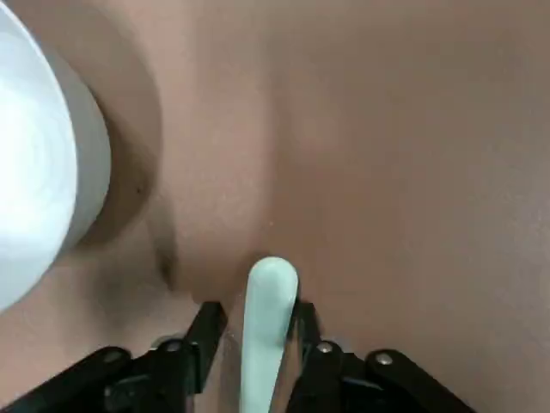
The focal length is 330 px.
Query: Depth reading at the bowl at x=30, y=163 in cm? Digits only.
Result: 14.3
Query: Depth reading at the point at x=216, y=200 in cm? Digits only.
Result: 14.8
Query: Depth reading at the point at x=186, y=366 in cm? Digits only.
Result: 10.2
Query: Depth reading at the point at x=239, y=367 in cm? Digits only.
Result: 16.1
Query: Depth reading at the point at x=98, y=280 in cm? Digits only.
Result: 15.5
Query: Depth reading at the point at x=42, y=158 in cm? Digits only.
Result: 14.2
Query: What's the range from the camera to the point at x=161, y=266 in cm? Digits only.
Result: 15.3
